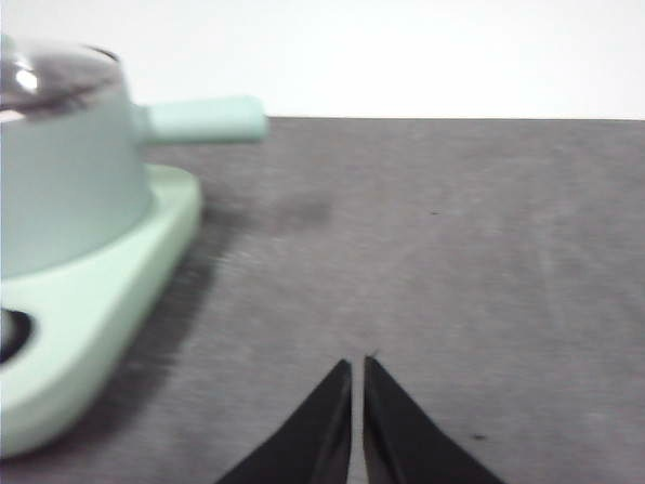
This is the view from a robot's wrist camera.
Question: is the steamer at (61, 162) left of the jaws
Reply YES or NO.
Answer: YES

Question: What depth would a depth sensor at the camera report for the steamer at (61, 162), in inches? A rough figure will do. Just the number.
Answer: 10

